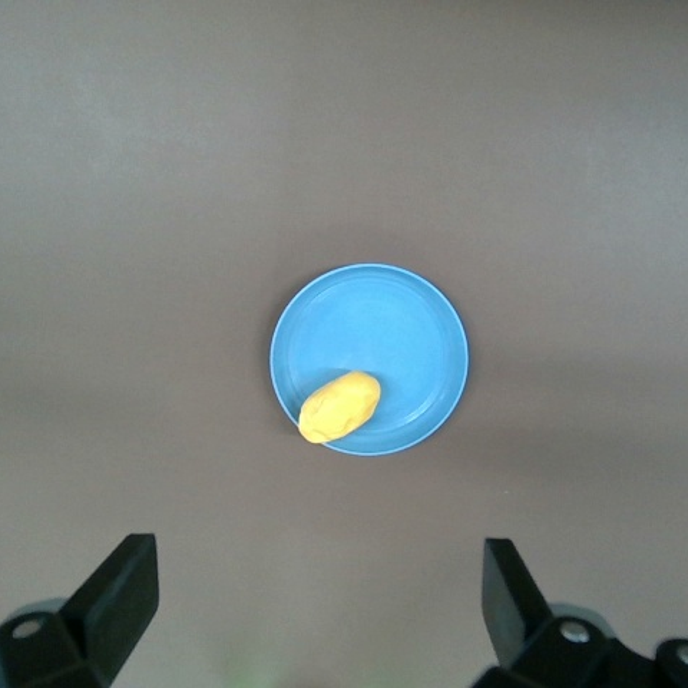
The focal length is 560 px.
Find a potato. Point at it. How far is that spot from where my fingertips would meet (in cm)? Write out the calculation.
Where the fingertips would meet: at (325, 548), depth ≈ 16.4 cm
Potato: at (340, 407), depth ≈ 52.9 cm
Forward = object depth - fingertip depth = 52.9 - 16.4 = 36.5 cm
Right of the fingertips ≈ -1.0 cm
Down from the fingertips ≈ -0.1 cm
Total distance = √(forward² + right² + down²) = √(36.5² + (-1.0)² + (-0.1)²) = 36.5 cm
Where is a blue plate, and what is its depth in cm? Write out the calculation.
Pixel: (379, 321)
Opposite edges: (292, 301), (448, 416)
Span in pixels = √((448 - 292)² + (416 - 301)²) = 194 px
Real span ≈ 19.6 cm
Depth = focal length × real span / span in pixels = 560 × 19.6 / 194 = 56.6 cm
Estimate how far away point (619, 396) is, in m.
0.588
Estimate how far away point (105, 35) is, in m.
0.503
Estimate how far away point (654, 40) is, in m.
0.511
